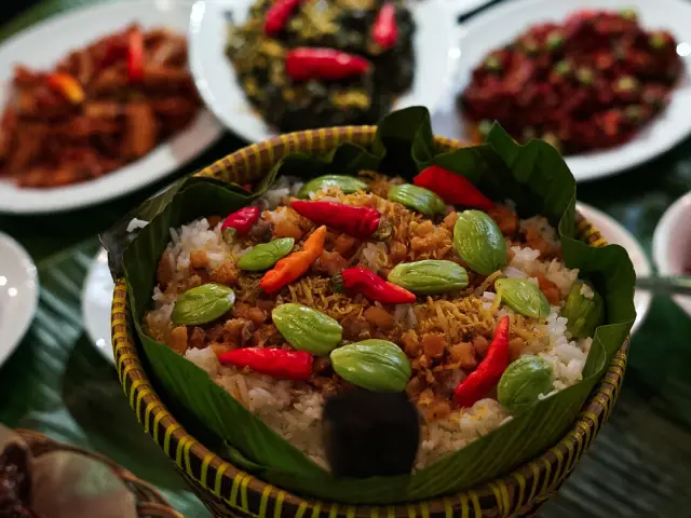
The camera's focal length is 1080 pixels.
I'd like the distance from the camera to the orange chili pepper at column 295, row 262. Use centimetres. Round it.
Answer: 50
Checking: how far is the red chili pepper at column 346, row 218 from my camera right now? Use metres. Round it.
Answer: 0.52
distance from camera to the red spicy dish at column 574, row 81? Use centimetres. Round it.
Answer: 88
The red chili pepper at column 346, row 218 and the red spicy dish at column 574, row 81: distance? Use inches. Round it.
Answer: 17
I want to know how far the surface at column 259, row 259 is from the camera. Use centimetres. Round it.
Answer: 51
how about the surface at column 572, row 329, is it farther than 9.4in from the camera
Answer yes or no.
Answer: Yes.
